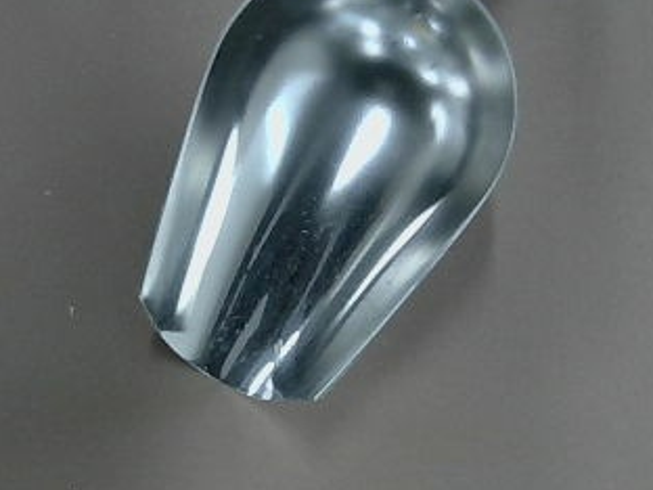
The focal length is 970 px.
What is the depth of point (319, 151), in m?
0.31
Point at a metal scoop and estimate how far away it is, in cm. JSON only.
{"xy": [346, 143], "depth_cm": 31.3}
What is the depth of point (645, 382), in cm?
32.3
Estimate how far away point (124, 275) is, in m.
0.33
